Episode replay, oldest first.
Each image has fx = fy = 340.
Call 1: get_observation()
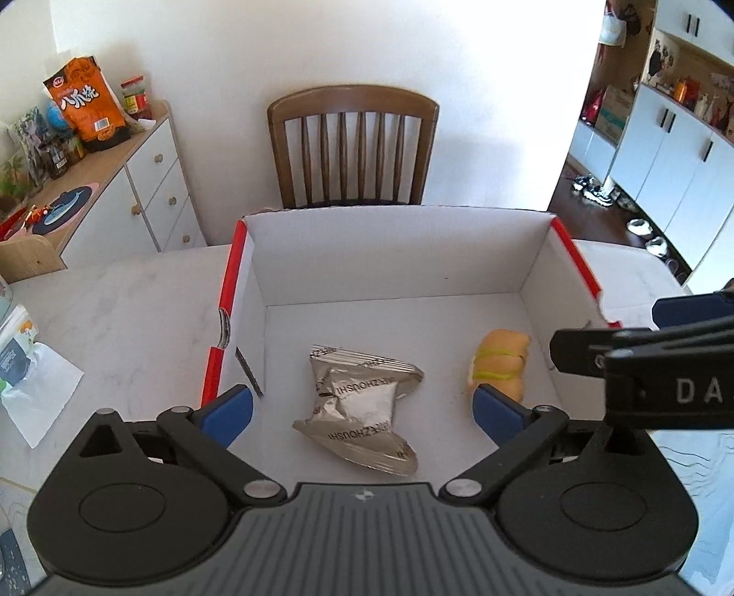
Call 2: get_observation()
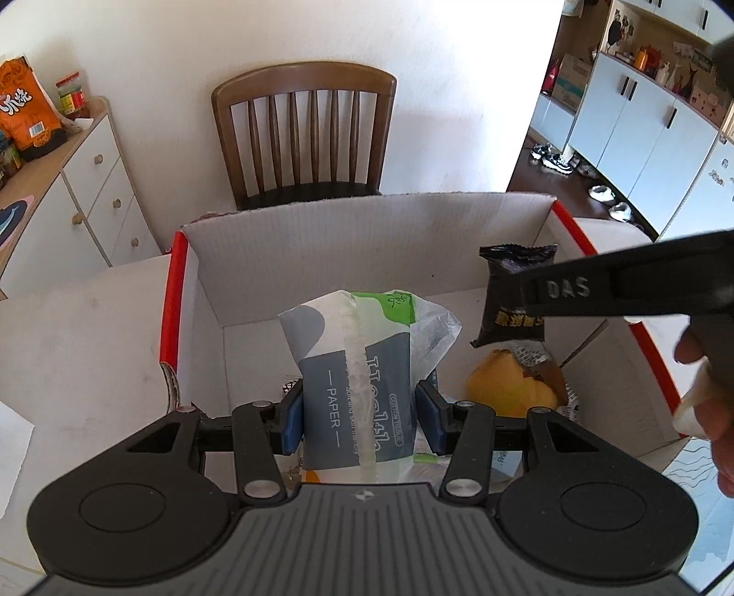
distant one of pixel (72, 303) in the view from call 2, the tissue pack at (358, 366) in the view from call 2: Pixel (72, 303) in the view from call 2.
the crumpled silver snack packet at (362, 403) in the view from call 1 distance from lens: 0.231 meters.
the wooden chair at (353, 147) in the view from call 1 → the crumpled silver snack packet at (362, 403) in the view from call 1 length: 0.821 meters.
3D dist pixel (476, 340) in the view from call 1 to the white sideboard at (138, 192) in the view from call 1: 0.721 meters.
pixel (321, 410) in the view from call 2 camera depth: 0.120 meters.
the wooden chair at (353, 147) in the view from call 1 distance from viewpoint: 0.878 meters.
